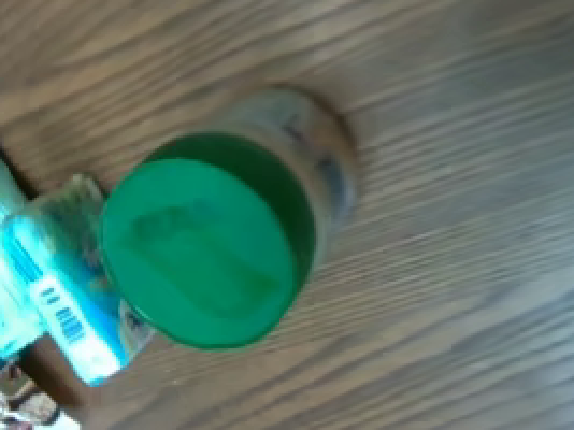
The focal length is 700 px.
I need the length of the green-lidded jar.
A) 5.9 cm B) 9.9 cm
B
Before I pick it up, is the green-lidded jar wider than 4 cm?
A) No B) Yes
B
